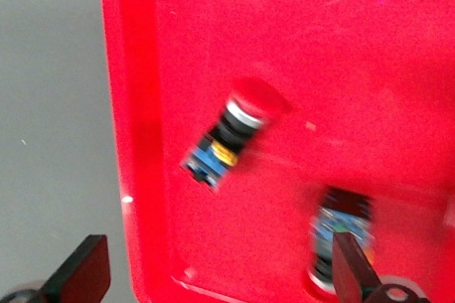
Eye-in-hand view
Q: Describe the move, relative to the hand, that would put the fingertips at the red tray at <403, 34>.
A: right: 10.3 cm, up: 10.3 cm, forward: 7.1 cm
